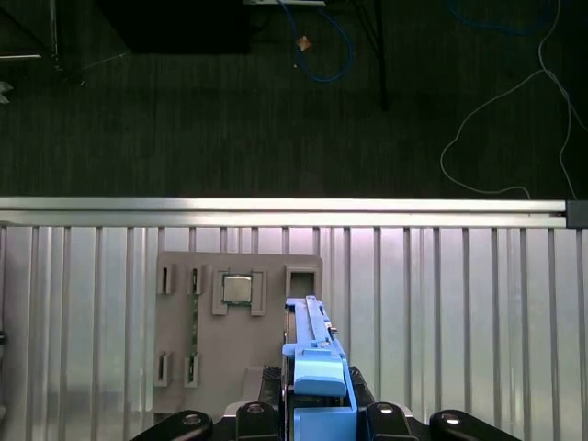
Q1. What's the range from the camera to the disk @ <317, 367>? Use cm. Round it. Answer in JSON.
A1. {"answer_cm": 12}

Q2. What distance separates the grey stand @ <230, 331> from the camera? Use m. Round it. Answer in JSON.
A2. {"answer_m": 0.45}

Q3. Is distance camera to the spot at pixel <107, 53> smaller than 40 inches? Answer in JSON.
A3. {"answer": false}

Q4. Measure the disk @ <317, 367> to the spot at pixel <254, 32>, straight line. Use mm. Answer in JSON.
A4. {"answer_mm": 1407}

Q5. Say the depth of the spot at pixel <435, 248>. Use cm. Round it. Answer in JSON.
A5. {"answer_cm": 48}

